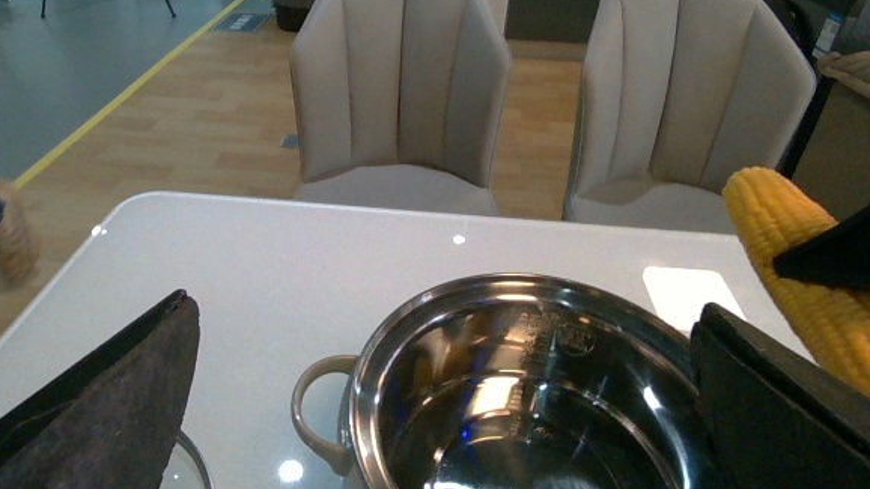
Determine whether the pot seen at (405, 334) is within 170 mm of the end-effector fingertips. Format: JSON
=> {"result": false}
